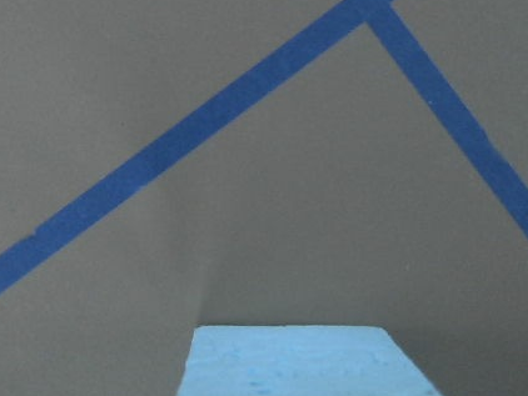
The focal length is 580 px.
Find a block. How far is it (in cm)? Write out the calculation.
Location: (302, 377)
Edges: (183, 378), (426, 378)
Apparent span = 426 - 183 = 243 px
Actual span ≈ 6.0 cm
Distance from the camera = focal length · actual span / apparent span = 580 · 6.0 / 243 = 14.3 cm
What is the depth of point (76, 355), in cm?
18.7
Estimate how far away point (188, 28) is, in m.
0.19
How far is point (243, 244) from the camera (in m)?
0.19
